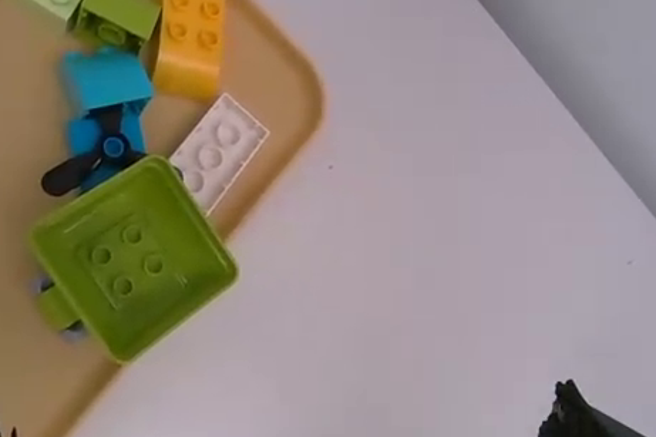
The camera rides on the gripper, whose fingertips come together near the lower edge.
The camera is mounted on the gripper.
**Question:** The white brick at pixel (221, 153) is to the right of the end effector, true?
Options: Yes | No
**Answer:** No

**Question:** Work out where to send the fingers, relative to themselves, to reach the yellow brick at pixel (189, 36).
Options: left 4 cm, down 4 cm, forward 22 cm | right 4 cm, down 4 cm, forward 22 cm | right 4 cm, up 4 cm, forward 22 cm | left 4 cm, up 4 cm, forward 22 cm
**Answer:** left 4 cm, up 4 cm, forward 22 cm

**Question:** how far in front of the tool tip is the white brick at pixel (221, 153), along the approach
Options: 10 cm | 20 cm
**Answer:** 20 cm

